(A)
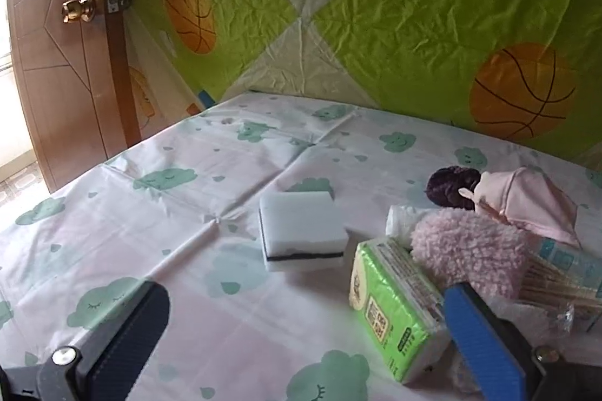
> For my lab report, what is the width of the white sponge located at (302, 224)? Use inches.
It measures about 2.2 in.
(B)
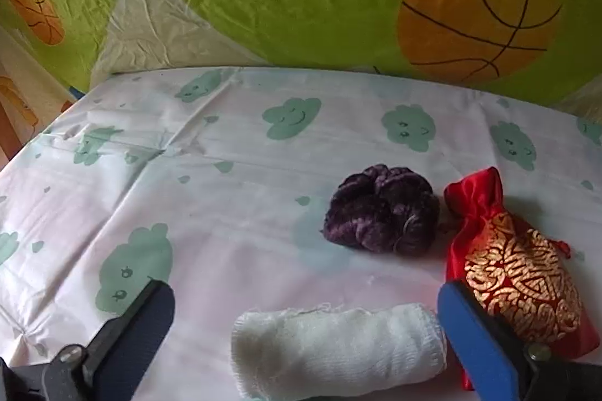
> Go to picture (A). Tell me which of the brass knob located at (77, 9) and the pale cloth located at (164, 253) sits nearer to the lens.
The closer one is the pale cloth.
